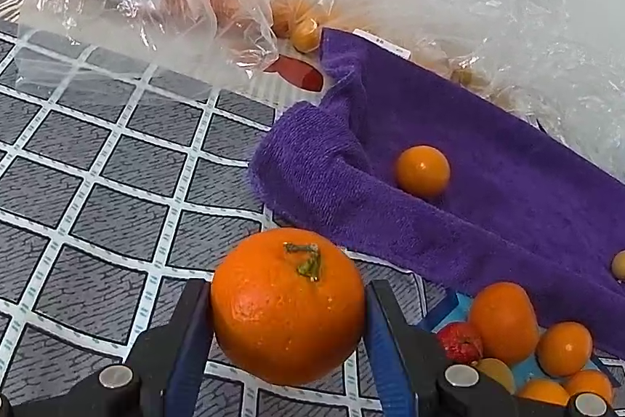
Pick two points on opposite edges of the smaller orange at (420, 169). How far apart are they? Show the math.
Physical size ~ 3.4 cm
Edge pixels: (396, 160), (448, 181)
Apparent size = sqrt((448 - 396)**2 + (181 - 160)**2) = 56 px
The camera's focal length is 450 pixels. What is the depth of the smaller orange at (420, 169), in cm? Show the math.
Depth = focal length * physical size / apparent size = 450 * 3.4 / 56 = 27.3 cm
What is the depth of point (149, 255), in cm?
17.4
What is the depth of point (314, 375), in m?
0.105
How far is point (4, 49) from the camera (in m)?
0.224
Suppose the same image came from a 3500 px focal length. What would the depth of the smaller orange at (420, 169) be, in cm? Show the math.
Depth = focal length * physical size / apparent size = 3500 * 3.4 / 56 = 212.5 cm
